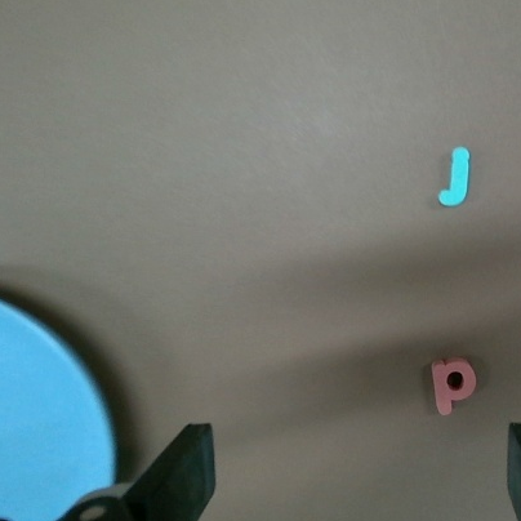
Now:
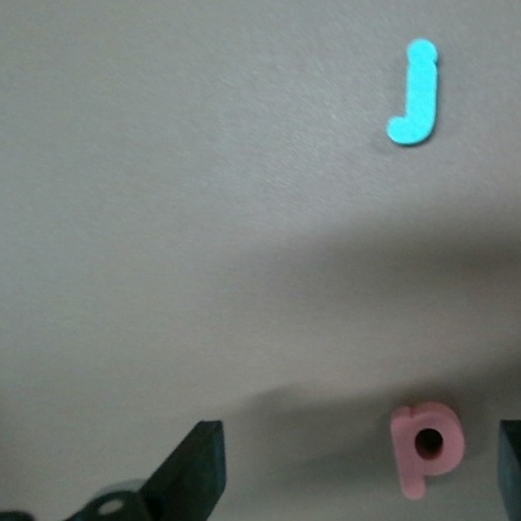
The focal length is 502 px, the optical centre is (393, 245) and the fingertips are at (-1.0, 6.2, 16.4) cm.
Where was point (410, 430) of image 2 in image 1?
[444, 373]
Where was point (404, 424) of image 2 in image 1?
[440, 369]
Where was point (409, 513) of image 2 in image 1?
[440, 424]
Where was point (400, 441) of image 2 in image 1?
[437, 379]
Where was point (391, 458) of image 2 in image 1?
[429, 388]
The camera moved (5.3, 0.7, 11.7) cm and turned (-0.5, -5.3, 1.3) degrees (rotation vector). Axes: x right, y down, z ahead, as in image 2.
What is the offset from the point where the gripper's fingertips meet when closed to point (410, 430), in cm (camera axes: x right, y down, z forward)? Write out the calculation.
Match in image 1: (444, 373)
Lens distortion: small
Without the rotation = (444, 373) rotated by (0.5, 5.3, -1.3) degrees = (494, 368)
Shift in x = 494 - 410 = 84 px
Pixels from centre = 494 - 393 = 101 px
Depth = (focal length · move right - pixels from centre · move ahead) / shift = (502 · 5.3 - 101 · 11.7) / 84 = (2660.6 - 1181.7) / 84 = 1478.9 / 84 = 17.6 cm
Right of the camera = (x - centre x) · depth / focal length = (410 - 393) · 17.6 / 502 = 0.6 cm
Down from the camera = (y - centre y) · depth / focal length = (430 - 245) · 17.6 / 502 = 6.5 cm
From the fingertips = (right, down, depth) - fingertips = (0.6, 6.5, 17.6) - (-1.0, 6.2, 16.4) = (1.6, 0.3, 1.2) cm
Between the fingers? maybe
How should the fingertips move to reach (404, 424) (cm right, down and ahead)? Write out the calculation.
Match in image 1: (440, 369)
Lens distortion: small
Without the rotation = (440, 369) rotated by (0.5, 5.3, -1.3) degrees = (490, 364)
Shift in x = 490 - 404 = 86 px
Pixels from centre = 490 - 393 = 97 px
Depth = (focal length · move right - pixels from centre · move ahead) / shift = (502 · 5.3 - 97 · 11.7) / 86 = (2660.6 - 1134.9) / 86 = 1525.7 / 86 = 17.7 cm
Right of the camera = (x - centre x) · depth / focal length = (404 - 393) · 17.7 / 502 = 0.4 cm
Down from the camera = (y - centre y) · depth / focal length = (424 - 245) · 17.7 / 502 = 6.3 cm
From the fingertips = (right, down, depth) - fingertips = (0.4, 6.3, 17.7) - (-1.0, 6.2, 16.4) = (1.4, 0.1, 1.3) cm
Between the fingers? maybe
